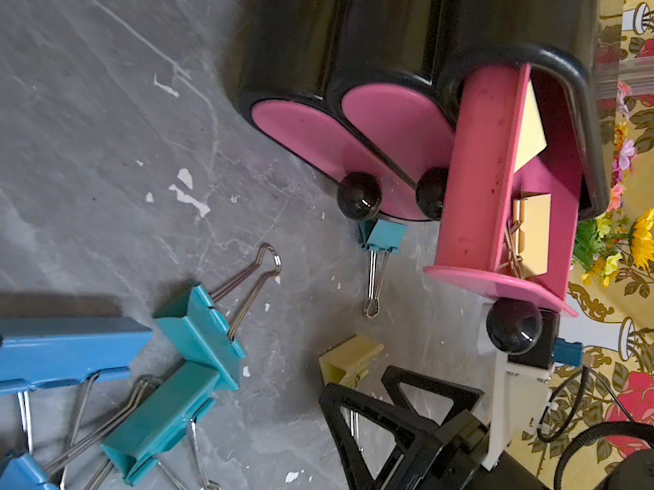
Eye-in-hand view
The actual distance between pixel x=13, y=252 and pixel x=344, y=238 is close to 20.4 centimetres.
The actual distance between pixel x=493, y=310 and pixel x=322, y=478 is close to 18.8 centimetres.
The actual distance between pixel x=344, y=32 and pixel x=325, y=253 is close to 15.3 centimetres.
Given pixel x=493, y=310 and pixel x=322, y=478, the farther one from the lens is pixel x=322, y=478.
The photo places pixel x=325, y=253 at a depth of 33.3 centimetres.
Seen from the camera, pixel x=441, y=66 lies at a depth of 18.5 centimetres.
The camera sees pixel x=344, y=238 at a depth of 35.1 centimetres.
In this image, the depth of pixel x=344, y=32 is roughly 21.5 centimetres.
